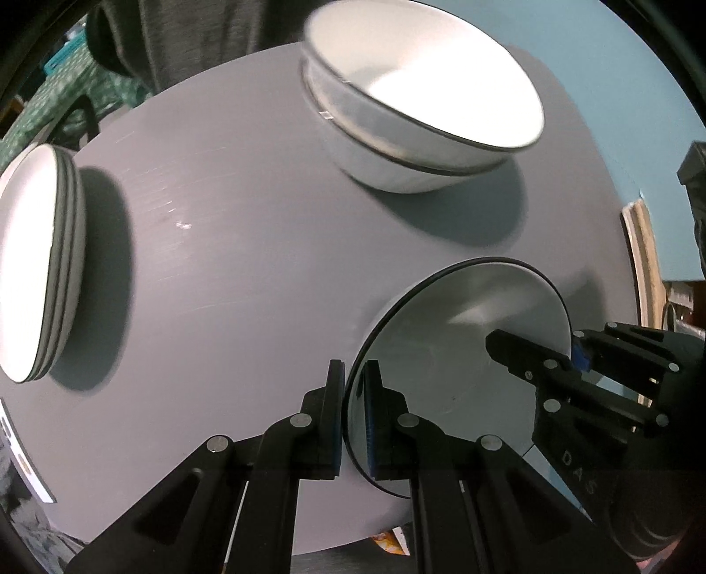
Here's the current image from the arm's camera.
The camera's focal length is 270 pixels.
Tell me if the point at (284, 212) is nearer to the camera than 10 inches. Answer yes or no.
yes
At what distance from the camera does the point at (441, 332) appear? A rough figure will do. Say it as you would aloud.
five inches
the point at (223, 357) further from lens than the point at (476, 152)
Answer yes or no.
yes
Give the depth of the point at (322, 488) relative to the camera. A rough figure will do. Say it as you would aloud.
five inches
